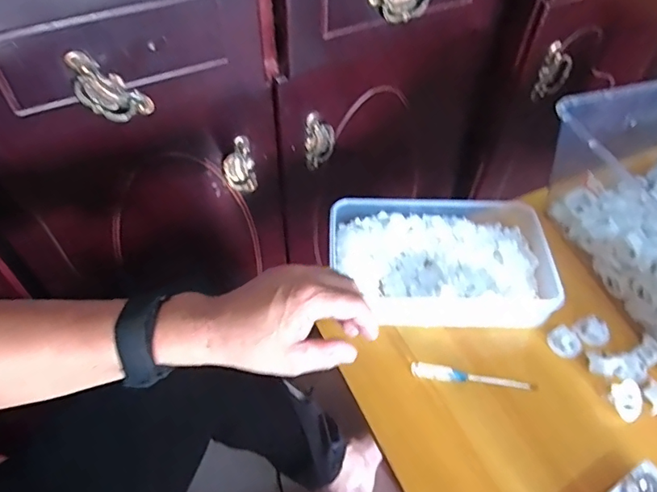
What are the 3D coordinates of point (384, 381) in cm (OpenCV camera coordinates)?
(5.4, 13.1, 48.8)

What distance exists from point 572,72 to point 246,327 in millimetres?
634

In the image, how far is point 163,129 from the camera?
55.9 cm

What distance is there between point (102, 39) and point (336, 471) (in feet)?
2.287

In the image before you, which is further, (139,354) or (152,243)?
(152,243)

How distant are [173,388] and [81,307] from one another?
193 millimetres

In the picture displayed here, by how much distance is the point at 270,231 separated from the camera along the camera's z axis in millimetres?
745

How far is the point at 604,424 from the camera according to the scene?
0.471 meters

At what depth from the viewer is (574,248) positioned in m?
0.598

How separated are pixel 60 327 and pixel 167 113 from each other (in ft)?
0.894

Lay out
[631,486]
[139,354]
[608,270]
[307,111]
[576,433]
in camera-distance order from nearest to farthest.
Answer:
[139,354] → [631,486] → [576,433] → [608,270] → [307,111]

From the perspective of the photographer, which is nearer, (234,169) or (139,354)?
(139,354)

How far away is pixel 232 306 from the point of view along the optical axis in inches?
15.39

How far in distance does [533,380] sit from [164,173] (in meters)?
0.468

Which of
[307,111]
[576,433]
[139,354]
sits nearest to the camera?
[139,354]

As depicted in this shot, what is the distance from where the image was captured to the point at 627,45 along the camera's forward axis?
2.459 feet

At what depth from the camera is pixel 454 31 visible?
62.8cm

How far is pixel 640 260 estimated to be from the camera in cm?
50.0

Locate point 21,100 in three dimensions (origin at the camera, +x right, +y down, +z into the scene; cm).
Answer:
(-27.8, -13.2, 45.7)

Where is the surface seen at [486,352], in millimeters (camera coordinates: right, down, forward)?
(165, 111, 527)

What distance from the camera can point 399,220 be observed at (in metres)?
0.585

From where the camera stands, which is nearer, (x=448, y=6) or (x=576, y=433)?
(x=576, y=433)

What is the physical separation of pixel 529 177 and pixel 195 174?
1.829ft
